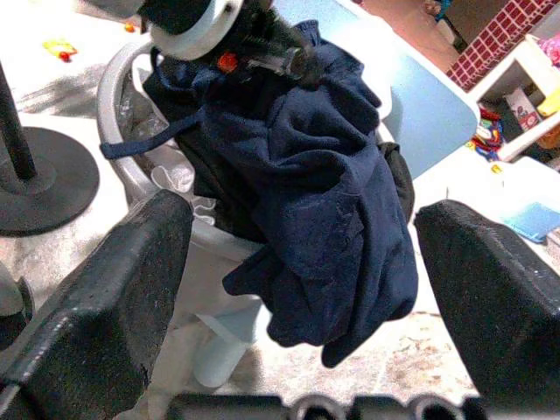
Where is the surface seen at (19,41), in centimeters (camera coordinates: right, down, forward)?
(-76.6, -48.2, 105.0)

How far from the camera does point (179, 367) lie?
0.731 meters

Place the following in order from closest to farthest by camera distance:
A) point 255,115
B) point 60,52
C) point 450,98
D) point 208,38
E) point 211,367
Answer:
1. point 208,38
2. point 255,115
3. point 450,98
4. point 211,367
5. point 60,52

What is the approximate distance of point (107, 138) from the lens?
32.3cm

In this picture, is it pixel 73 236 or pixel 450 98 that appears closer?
pixel 450 98

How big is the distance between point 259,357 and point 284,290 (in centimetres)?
62.1

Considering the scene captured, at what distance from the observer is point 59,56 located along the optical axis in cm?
107.8

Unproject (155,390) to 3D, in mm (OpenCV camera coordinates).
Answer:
(-245, 363, 696)

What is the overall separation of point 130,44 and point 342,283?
0.334 meters

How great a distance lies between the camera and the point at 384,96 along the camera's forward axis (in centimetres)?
42.1

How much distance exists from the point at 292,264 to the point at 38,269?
0.719m

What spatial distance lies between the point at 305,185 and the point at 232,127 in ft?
0.211

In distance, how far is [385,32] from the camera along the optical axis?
0.440 metres

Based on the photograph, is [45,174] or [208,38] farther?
[45,174]

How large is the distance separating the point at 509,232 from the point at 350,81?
0.206 metres

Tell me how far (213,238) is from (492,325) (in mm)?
247

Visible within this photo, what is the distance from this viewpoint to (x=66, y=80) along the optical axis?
104.2cm

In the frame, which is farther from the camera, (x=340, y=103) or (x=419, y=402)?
(x=340, y=103)

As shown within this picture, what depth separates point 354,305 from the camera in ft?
0.782

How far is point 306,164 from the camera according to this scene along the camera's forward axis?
226 mm

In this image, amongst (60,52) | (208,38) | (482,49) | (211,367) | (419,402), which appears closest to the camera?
(419,402)

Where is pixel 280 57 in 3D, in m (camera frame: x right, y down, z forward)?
(0.000, -0.091, 0.218)

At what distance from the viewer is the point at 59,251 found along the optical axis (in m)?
0.765
